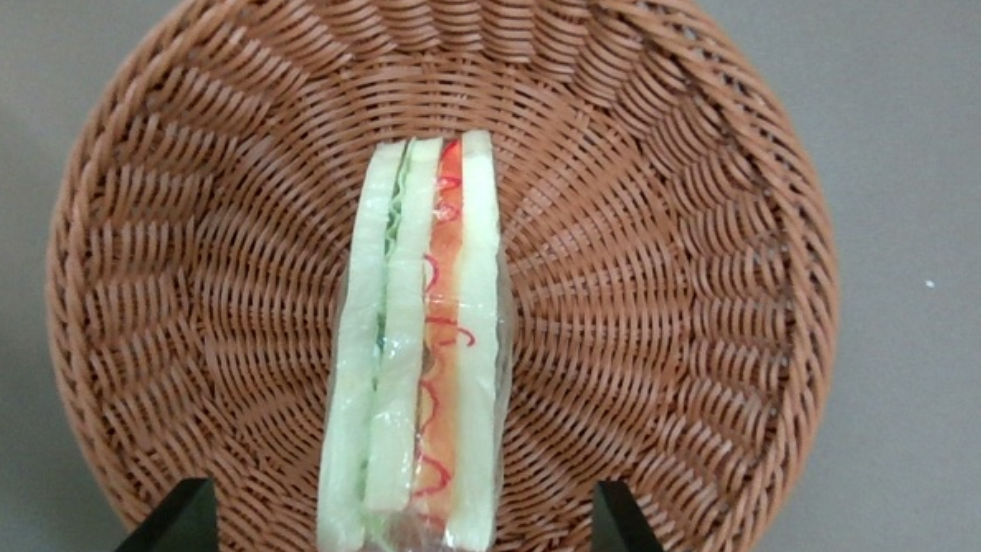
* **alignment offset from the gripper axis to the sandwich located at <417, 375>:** right 0.1 centimetres, then up 2.2 centimetres
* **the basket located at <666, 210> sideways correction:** right 9.9 centimetres
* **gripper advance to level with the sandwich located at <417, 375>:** 2.7 centimetres
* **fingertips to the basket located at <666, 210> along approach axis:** 11.3 centimetres
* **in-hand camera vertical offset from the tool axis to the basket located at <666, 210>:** up 6.5 centimetres
